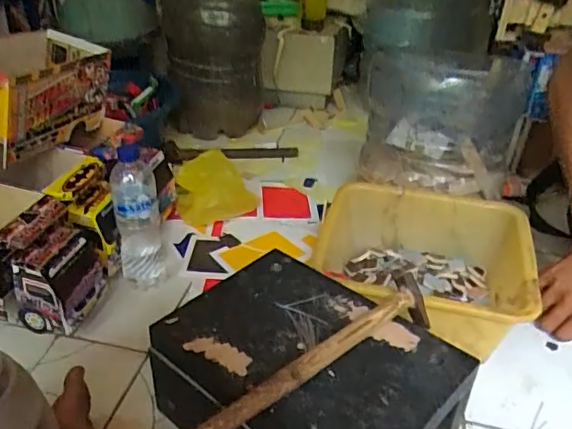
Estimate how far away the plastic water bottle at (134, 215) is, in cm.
82.4
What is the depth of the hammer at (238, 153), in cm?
122.9
